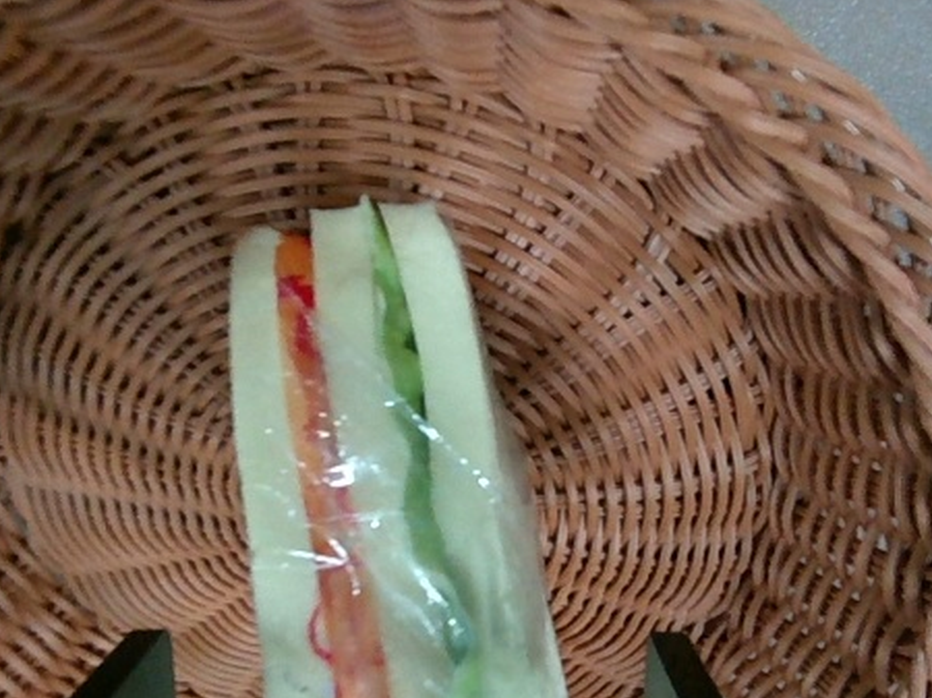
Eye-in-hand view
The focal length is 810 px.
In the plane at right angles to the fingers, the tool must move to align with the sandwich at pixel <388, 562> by 0.4 centimetres to the left and 2.4 centimetres up.
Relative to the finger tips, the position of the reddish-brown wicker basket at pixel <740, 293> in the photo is higher.
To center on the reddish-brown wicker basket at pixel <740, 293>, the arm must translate right.
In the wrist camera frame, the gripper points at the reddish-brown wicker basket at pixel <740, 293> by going up.
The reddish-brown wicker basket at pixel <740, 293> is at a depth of 18.7 centimetres.
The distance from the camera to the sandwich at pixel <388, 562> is 14.3 centimetres.
